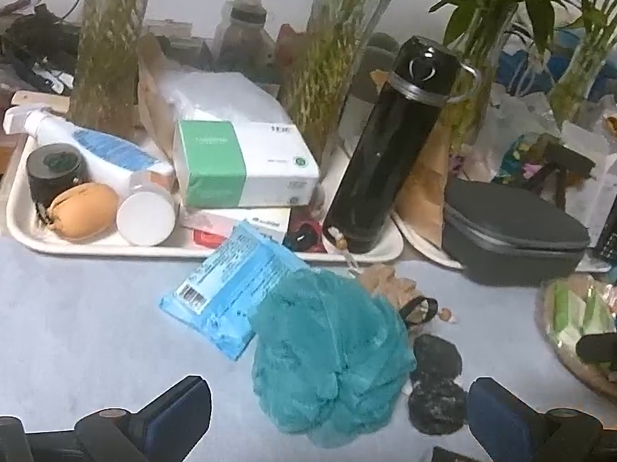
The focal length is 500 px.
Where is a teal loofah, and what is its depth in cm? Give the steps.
Pixel: (334, 361)
Edge pixels: (252, 324), (399, 394)
Apparent span = sqrt((399 - 252)^2 + (394 - 324)^2) = 163 px
True span: about 11.6 cm
Depth = focal length * true span / apparent span = 500 * 11.6 / 163 = 35.6 cm
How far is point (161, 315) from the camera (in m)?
0.40
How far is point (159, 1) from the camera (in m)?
0.88
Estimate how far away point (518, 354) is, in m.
0.52
